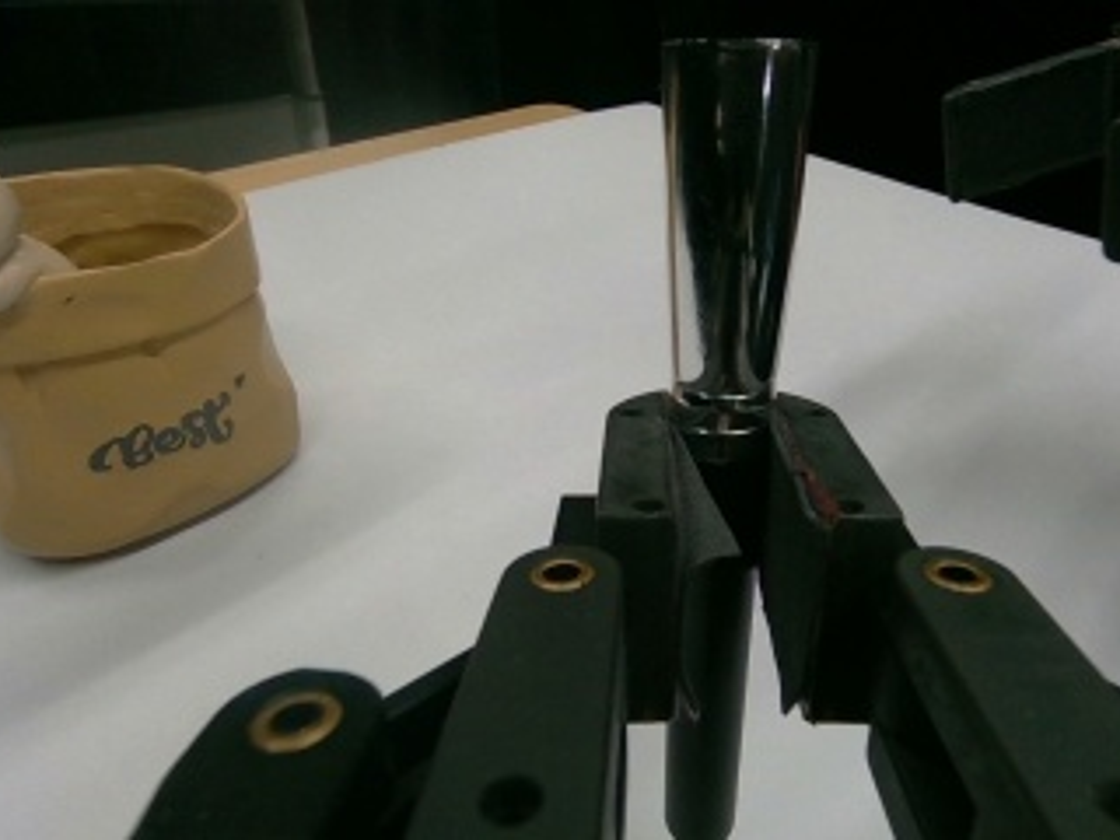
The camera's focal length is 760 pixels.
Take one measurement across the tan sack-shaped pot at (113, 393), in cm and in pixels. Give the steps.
Actual size ≈ 9.9 cm
Edge pixels: (48, 178), (142, 540)
Size in pixels = √((142 - 48)² + (540 - 178)²) = 374 px
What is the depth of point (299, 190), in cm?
40.3
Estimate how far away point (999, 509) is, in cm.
24.2
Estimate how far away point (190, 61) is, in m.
1.46
